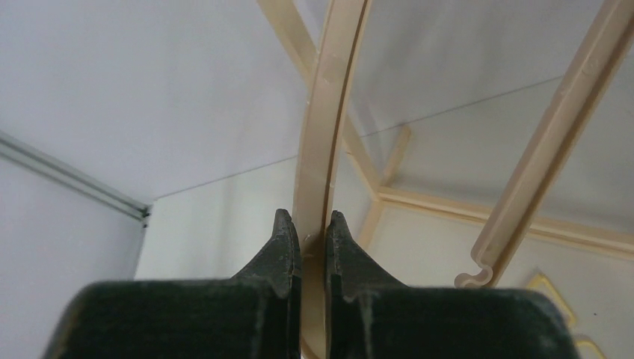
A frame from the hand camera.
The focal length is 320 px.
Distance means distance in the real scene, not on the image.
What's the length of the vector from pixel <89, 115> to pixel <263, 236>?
34.8 cm
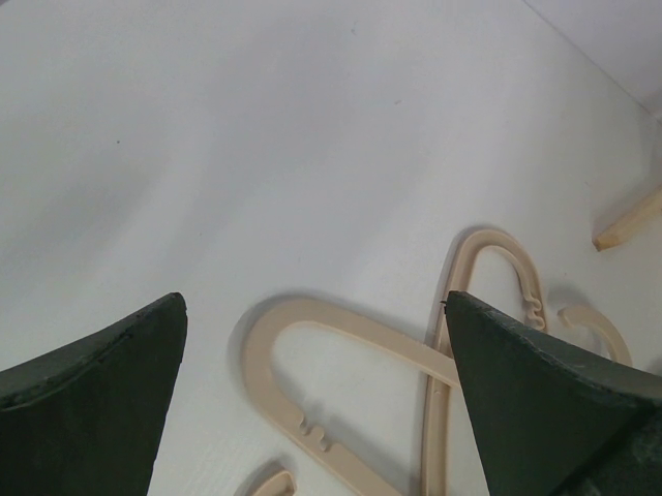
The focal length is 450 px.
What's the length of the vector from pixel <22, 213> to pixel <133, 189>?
5.8 cm
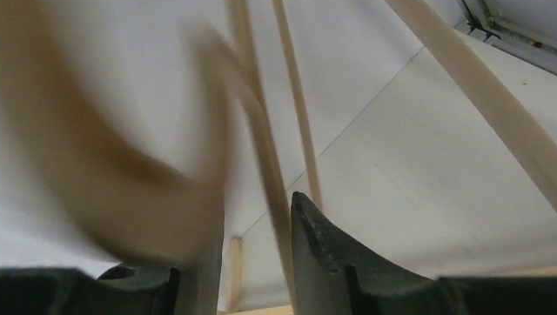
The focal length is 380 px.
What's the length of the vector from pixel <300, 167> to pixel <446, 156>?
23.2 cm
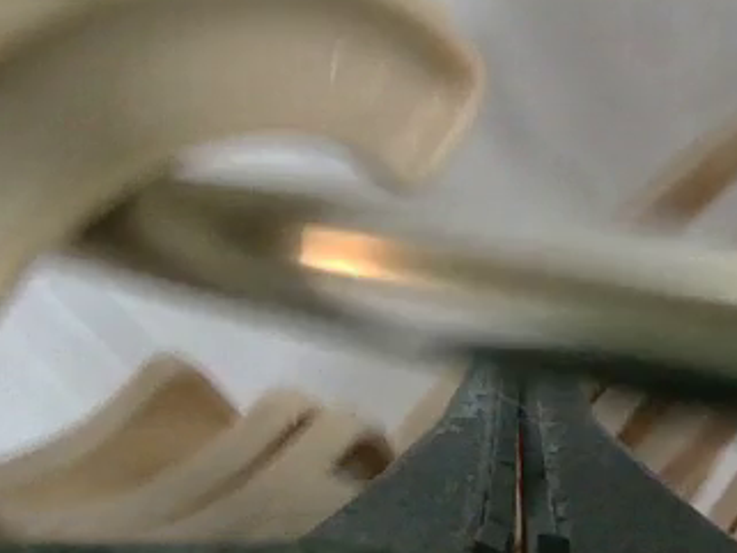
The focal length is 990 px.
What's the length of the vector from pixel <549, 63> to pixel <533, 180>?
5.3 cm
